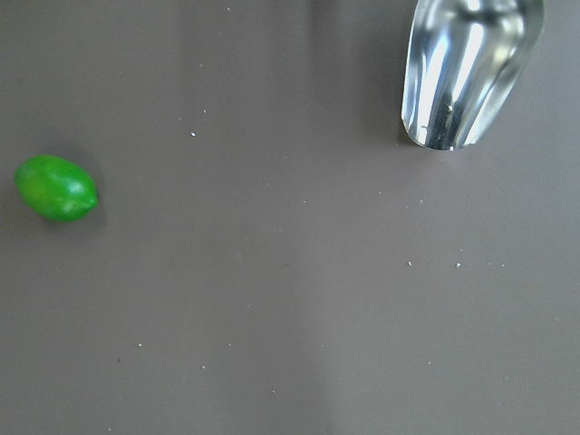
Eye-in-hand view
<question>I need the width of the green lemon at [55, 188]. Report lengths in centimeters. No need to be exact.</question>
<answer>~7 cm</answer>
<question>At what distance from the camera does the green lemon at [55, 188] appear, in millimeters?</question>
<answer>~348 mm</answer>
